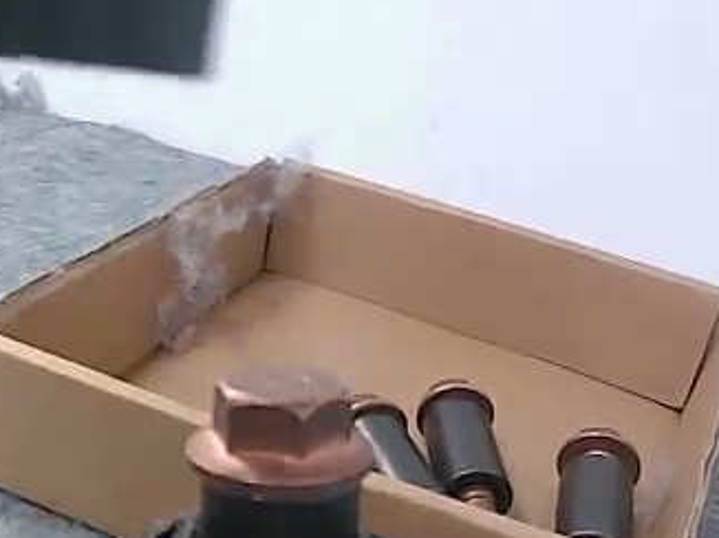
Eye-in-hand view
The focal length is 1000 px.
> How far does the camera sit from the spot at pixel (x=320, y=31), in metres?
0.453 m.
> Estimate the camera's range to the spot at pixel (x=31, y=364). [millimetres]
226 mm.
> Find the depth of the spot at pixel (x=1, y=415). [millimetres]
237 mm.
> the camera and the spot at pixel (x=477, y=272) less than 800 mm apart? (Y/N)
Y.
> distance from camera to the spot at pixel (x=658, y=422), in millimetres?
325 mm.
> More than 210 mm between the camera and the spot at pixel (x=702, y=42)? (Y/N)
Y.
